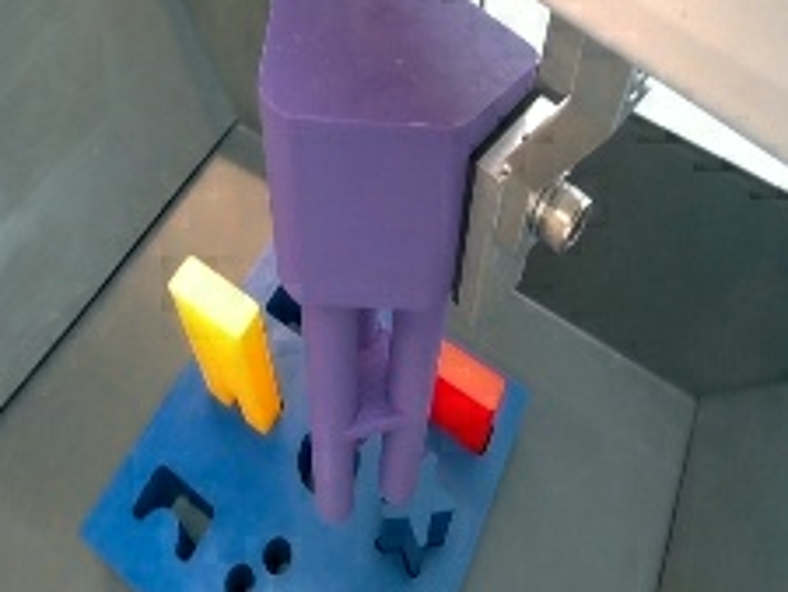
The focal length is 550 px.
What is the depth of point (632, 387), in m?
0.465
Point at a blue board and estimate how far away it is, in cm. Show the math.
Pixel: (250, 583)
Endpoints: (125, 465), (461, 587)
Apparent span = √((461 − 125)² + (587 − 465)²) = 357 px
Real span ≈ 23.5 cm
Depth = focal length × real span / apparent span = 550 × 23.5 / 357 = 36.2 cm
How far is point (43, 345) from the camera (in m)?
0.461
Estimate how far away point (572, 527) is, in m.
0.415
